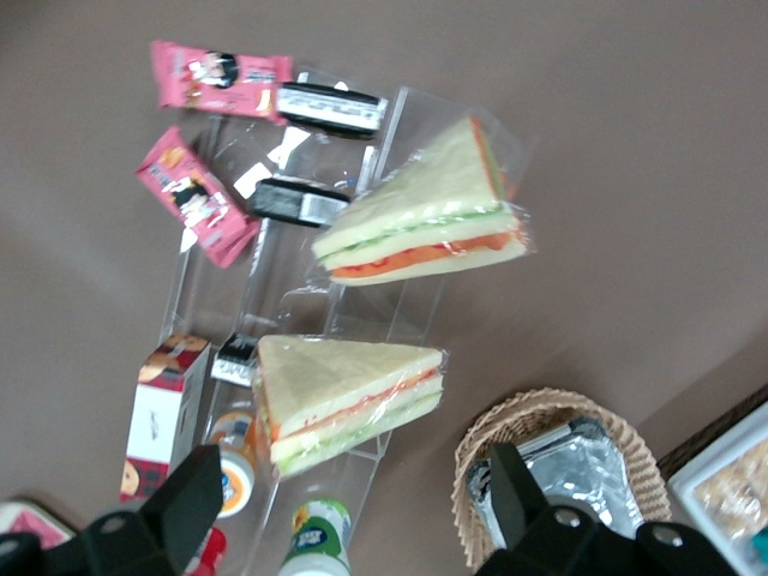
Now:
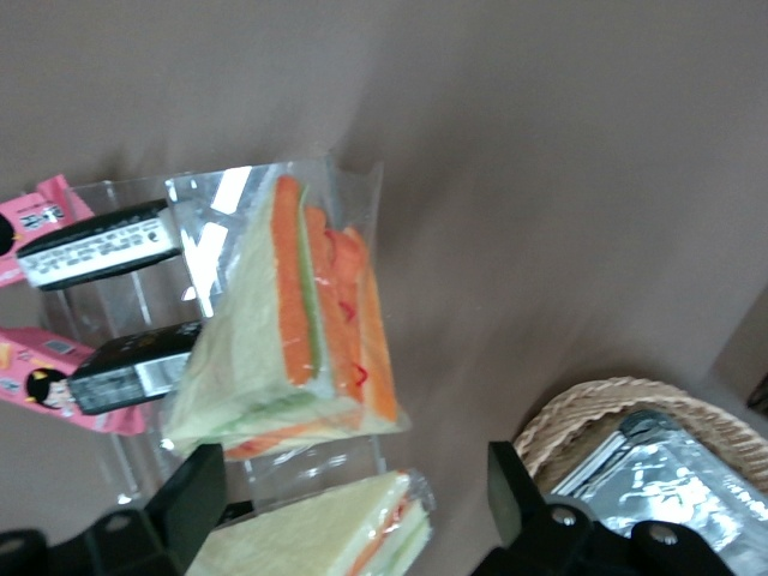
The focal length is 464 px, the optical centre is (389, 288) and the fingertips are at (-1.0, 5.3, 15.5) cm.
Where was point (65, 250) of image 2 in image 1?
[311, 97]
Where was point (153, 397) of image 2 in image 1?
[301, 221]
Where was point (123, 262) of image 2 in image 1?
[340, 122]
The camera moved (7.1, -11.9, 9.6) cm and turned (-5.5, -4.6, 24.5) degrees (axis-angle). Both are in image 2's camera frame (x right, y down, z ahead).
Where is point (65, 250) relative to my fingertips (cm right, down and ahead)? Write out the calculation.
Same point in image 1: (311, 97)
Lens distortion: small
Without the rotation = (311, 97) rotated by (5.5, 4.6, -24.5) degrees = (262, 92)
Shift in x = 262 − 65 = 197 px
Pixels from centre = 262 − 389 = -127 px
Depth = (focal length × move right − pixels from centre × move ahead) ÷ shift = (464 × 7.1 − (-127) × 9.6) ÷ 197 = (3294.4 − (-1219.2)) ÷ 197 = 4513.6 ÷ 197 = 22.9 cm
Right of the camera ≈ -16.2 cm
Down from the camera ≈ -1.9 cm
Offset = (right, down, depth) − fingertips = (-16.2, -1.9, 22.9) − (-1.0, 5.3, 15.5) = (-15.2, -7.2, 7.4) cm
Between the fingers? no
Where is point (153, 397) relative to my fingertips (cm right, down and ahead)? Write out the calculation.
Same point in image 1: (301, 221)
Lens distortion: small
Without the rotation = (301, 221) rotated by (5.5, 4.6, -24.5) degrees = (308, 212)
Shift in y = 212 − 397 = -185 px
Pixels from centre = 212 − 288 = -76 px
Depth = (focal length × move down − pixels from centre × move ahead) ÷ shift = (464 × (-11.9) − (-76) × 9.6) ÷ (-185) = (-5521.6 − (-729.6)) ÷ (-185) = -4792 ÷ (-185) = 25.9 cm
Right of the camera ≈ -13.3 cm
Down from the camera ≈ 6.2 cm
Offset = (right, down, depth) − fingertips = (-13.3, 6.2, 25.9) − (-1.0, 5.3, 15.5) = (-12.3, 0.9, 10.4) cm
Between the fingers? no
